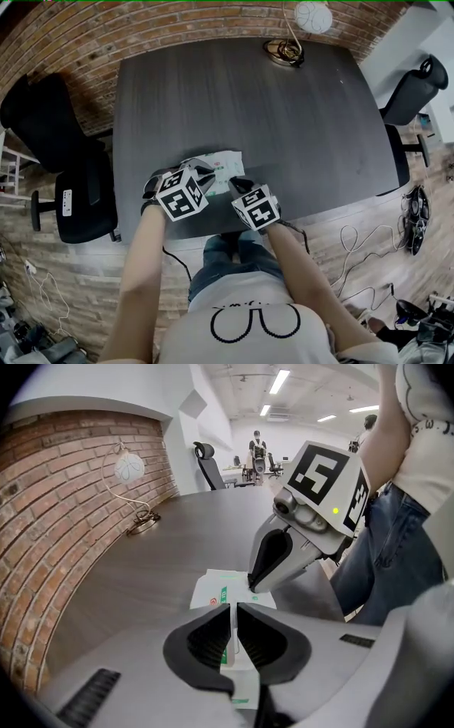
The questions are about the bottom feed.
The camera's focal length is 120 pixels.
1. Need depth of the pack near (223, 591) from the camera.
16.5 cm.
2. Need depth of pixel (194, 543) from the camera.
34.4 cm.
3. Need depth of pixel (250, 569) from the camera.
16.7 cm.
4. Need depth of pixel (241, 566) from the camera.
24.8 cm.
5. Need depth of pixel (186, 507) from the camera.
61.2 cm.
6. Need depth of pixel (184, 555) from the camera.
30.9 cm.
